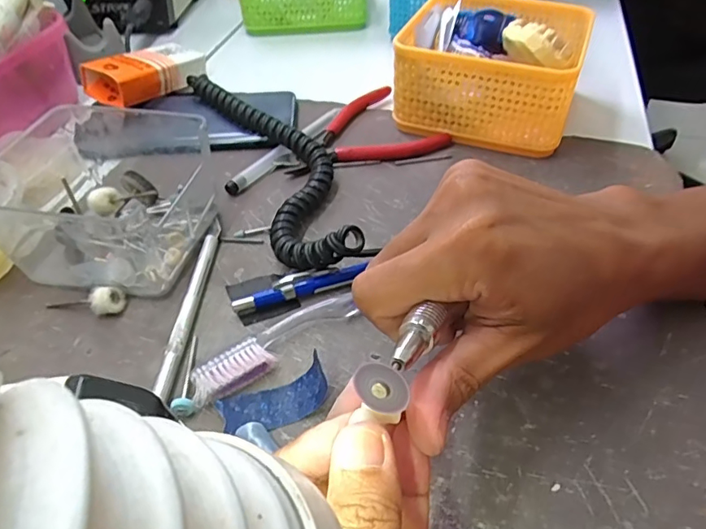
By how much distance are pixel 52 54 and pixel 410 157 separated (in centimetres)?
28.6

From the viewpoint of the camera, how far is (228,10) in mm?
657

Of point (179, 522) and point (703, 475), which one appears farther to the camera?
point (703, 475)

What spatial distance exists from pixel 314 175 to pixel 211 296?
4.14 inches

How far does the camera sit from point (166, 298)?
29.2 centimetres

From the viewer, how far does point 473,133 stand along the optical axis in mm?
383

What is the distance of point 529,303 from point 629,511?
10.3cm

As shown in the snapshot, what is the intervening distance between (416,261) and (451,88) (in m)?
0.23

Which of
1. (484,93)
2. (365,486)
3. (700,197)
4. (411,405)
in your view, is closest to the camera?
(365,486)

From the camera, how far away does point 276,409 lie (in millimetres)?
237

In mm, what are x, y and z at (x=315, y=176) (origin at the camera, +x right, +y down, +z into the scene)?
(-24, -57, 342)

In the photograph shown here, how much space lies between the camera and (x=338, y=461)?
0.14 meters

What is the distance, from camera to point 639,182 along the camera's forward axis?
35.4cm

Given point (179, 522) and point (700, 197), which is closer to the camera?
point (179, 522)

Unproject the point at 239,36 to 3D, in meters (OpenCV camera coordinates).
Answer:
(-0.114, -0.231, 0.551)

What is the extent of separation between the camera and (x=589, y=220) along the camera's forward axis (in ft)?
0.66

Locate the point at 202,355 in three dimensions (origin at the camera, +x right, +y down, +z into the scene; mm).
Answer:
(-76, 46, 262)

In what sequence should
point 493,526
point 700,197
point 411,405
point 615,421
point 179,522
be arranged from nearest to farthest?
point 179,522
point 411,405
point 493,526
point 615,421
point 700,197

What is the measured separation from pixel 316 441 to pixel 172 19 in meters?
0.53

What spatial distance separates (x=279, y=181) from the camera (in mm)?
365

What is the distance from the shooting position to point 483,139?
0.38 metres

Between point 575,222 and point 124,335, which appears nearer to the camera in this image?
point 575,222

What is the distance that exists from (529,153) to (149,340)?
0.932 ft
